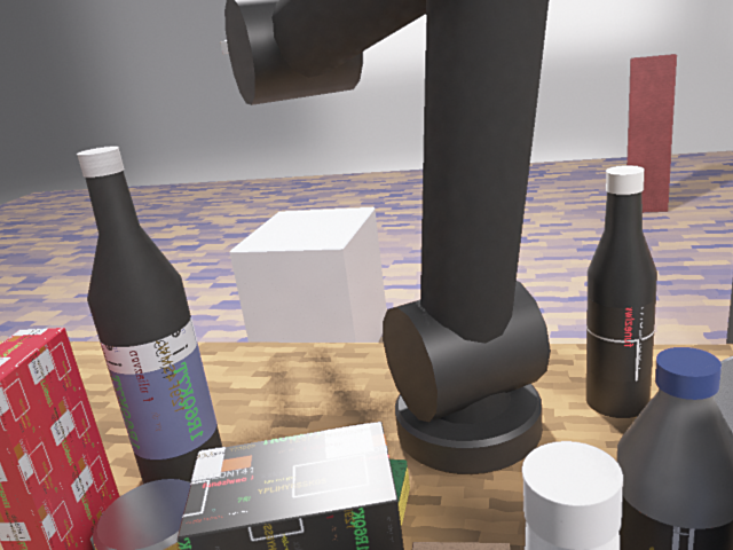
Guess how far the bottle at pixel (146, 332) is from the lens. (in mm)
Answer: 512
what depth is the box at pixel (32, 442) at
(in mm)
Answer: 446
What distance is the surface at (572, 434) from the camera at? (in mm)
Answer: 576
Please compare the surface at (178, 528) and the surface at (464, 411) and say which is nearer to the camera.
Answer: surface at (178, 528)
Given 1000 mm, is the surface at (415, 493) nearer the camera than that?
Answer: yep
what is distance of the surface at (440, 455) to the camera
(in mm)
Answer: 541
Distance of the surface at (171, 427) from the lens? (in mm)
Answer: 545
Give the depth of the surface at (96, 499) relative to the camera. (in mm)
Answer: 515
